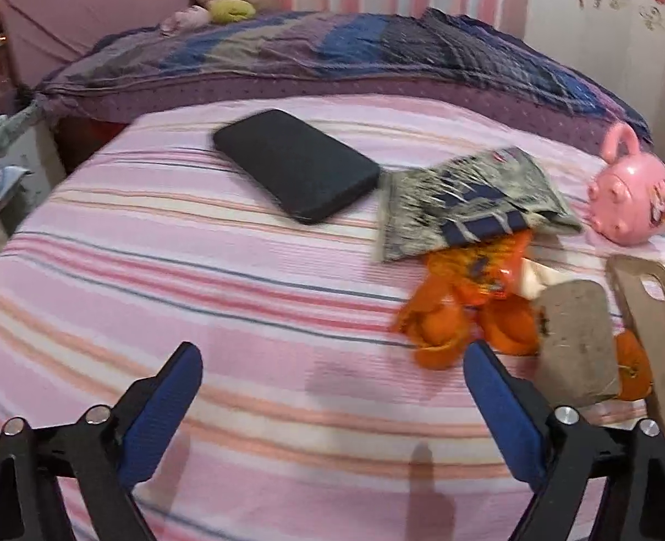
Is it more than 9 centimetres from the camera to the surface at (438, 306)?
yes

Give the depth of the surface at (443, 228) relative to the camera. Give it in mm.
approx. 176 millimetres

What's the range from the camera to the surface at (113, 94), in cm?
approx. 77.3 centimetres

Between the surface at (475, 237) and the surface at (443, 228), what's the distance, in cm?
approx. 2.0 centimetres

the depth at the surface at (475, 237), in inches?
approx. 6.4 inches

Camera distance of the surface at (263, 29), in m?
approx. 0.906 metres

